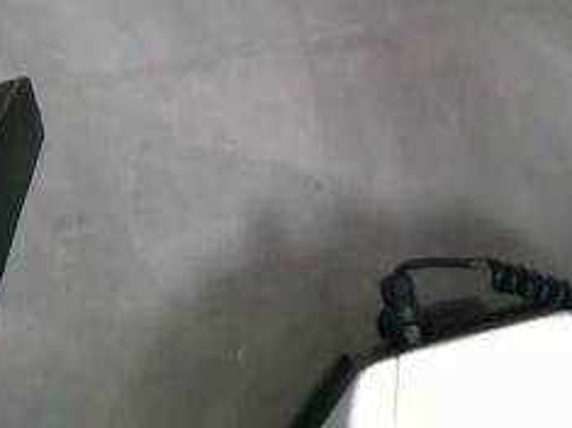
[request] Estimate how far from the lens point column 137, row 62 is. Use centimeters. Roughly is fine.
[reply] about 77 centimeters
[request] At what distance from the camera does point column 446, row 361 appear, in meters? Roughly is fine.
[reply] about 0.52 meters
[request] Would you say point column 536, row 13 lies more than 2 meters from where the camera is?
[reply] no
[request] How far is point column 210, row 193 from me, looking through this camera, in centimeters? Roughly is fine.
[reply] about 76 centimeters
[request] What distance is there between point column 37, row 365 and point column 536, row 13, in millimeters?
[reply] about 601 millimeters
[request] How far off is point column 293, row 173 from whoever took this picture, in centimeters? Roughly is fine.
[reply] about 77 centimeters
